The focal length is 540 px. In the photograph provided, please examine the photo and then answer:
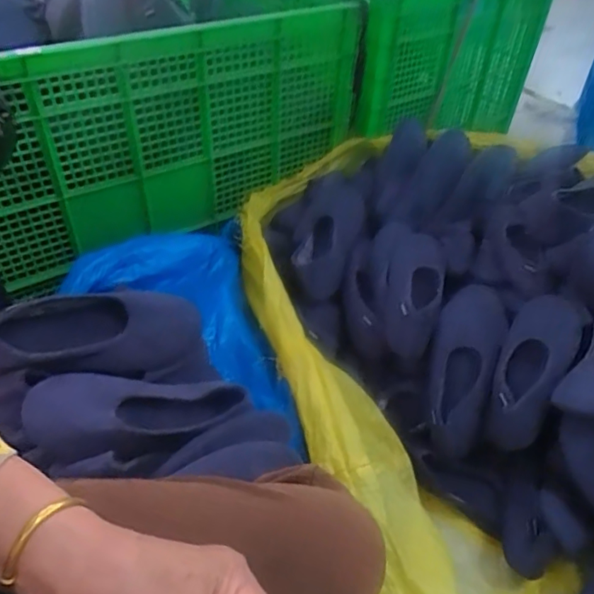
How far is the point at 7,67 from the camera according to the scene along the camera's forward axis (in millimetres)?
789

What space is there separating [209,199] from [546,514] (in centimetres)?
84.3

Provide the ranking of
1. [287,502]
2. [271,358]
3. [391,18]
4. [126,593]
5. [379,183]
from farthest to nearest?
[379,183]
[391,18]
[271,358]
[287,502]
[126,593]

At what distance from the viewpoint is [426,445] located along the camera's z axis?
2.827 feet

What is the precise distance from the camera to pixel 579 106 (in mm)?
2071

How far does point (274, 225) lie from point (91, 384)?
70.5 centimetres

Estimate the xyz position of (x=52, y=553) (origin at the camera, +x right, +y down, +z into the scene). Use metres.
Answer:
(-0.117, 0.123, 0.260)

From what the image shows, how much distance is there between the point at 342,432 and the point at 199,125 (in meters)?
0.623

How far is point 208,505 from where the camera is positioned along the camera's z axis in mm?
375

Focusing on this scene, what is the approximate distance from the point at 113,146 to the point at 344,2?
52.7 cm

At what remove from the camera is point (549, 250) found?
0.954m

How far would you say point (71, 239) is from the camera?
1.011m

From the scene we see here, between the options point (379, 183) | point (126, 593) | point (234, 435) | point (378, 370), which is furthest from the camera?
point (379, 183)

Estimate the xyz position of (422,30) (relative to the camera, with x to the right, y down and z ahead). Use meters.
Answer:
(0.262, -0.555, 1.139)

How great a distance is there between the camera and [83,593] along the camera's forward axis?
24.9 cm

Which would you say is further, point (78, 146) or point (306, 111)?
point (306, 111)

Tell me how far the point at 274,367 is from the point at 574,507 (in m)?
0.494

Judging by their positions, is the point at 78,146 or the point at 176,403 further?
the point at 78,146

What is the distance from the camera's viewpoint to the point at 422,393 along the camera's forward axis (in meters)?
0.907

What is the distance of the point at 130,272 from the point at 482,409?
0.603 m

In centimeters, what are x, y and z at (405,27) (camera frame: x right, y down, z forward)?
(22.5, -55.6, 113.5)

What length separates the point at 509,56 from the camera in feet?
5.644
